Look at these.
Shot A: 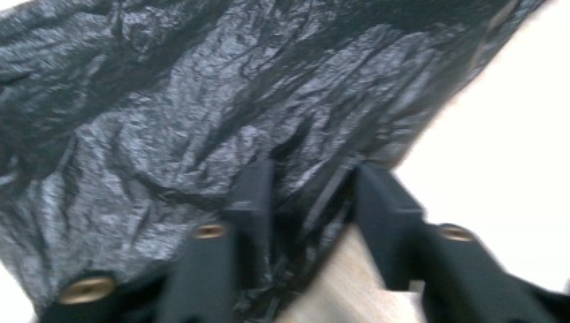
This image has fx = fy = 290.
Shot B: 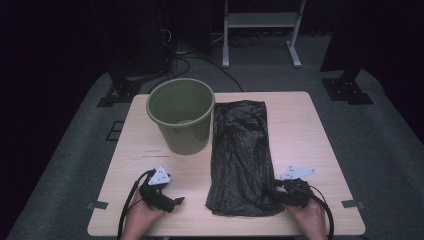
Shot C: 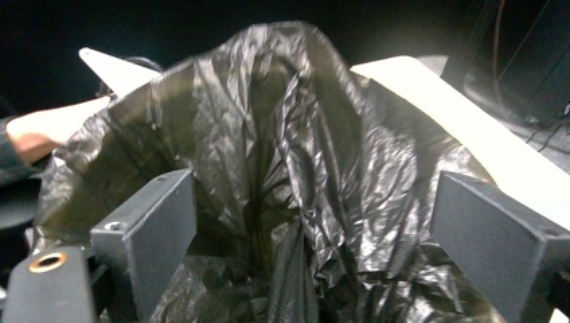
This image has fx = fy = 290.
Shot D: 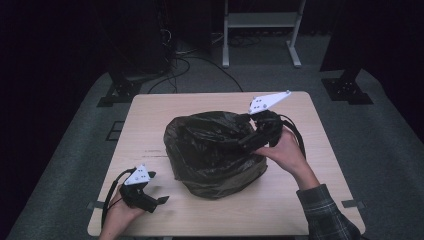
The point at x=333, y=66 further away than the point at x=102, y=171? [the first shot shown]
Yes.

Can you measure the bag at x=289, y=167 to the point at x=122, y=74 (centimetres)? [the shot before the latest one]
19.8 cm.

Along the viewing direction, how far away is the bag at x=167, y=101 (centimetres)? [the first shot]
16.0 cm.

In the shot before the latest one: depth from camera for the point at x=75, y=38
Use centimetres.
98.5 cm.

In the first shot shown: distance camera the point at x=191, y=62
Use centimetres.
17.0 cm.

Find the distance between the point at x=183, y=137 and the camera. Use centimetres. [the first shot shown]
14.3 cm.

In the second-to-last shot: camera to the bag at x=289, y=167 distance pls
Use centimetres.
22.0 cm.

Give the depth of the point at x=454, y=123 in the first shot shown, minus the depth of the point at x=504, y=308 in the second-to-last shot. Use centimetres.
7.7 cm.

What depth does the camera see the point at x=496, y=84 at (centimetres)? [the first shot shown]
16.0 cm.

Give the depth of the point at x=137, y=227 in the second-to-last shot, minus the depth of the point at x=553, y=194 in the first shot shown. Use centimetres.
-6.9 cm.

